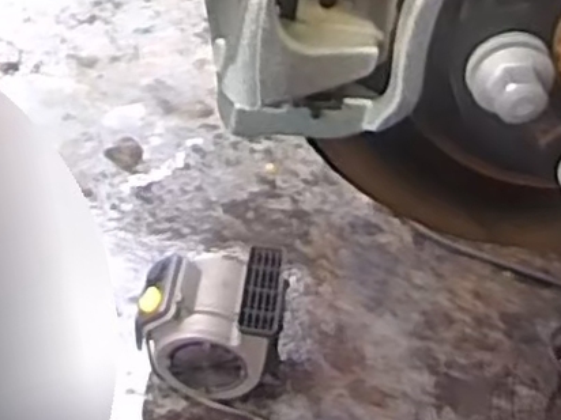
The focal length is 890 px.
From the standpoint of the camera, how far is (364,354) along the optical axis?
205.0cm

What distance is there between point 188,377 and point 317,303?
1.343 ft

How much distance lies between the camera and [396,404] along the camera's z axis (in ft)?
6.424

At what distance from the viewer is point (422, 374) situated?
2.004 meters

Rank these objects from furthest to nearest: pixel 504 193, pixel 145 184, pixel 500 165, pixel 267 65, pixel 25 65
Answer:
pixel 25 65 > pixel 145 184 > pixel 504 193 > pixel 500 165 > pixel 267 65

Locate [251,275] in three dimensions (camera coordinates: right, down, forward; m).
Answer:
(-0.061, 0.136, 1.851)

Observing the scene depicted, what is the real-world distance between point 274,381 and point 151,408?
0.907 ft

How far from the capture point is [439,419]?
1.920 metres

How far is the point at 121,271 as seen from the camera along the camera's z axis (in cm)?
216.4

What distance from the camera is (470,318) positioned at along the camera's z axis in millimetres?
2126

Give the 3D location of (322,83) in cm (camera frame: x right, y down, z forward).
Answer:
(1.5, -4.6, 33.2)

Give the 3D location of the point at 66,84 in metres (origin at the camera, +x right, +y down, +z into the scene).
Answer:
(-0.681, -0.397, 2.814)

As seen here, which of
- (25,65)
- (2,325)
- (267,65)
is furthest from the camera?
(25,65)

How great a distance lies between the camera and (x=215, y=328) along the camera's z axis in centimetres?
180.2

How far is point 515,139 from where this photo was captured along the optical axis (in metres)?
0.371

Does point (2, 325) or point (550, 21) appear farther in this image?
point (2, 325)

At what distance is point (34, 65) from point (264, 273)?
1.349m

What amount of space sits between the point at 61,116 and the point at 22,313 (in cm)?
89.6

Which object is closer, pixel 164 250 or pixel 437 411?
pixel 437 411

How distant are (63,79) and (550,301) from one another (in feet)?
5.291

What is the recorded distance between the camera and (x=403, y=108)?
1.122 feet

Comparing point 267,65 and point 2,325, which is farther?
point 2,325

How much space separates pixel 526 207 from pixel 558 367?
171.8 cm
